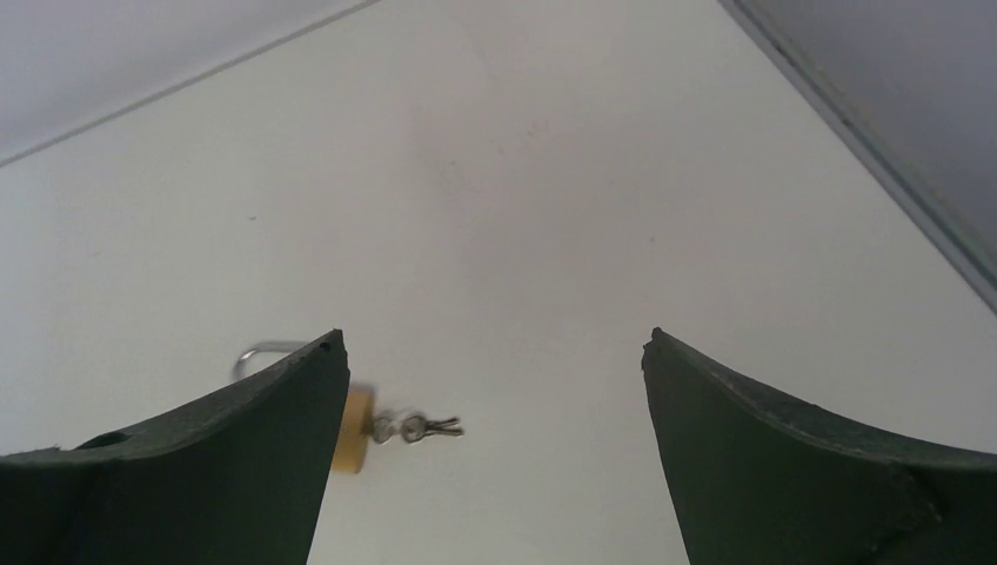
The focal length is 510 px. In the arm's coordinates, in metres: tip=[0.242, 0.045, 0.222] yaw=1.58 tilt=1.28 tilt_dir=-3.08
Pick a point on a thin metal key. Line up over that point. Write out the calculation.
Thin metal key: at (416, 426)
Spot straight below the gripper: (555, 424)
Error right in the picture ≈ -0.099 m
Error up in the picture ≈ 0.000 m
Picture right, in the arm's axes = (cos(yaw), sin(yaw)) = (cos(1.58), sin(1.58)) = (-0.009, 1.000)
Picture up, in the arm's axes = (-sin(yaw), cos(yaw)) = (-1.000, -0.009)
Move = error right * picture right + error up * picture up = -0.099 * (-0.009, 1.000) + 0.000 * (-1.000, -0.009) = (0.001, -0.099) m
Goal = tip + move = (0.242, 0.045) + (0.001, -0.099) = (0.243, -0.054) m
Length of the move = sqrt(0.001^2 + (-0.099)^2) = 0.099 m
Lined up before moving (within 0.02 m)? 0.099 >= 0.02, so no
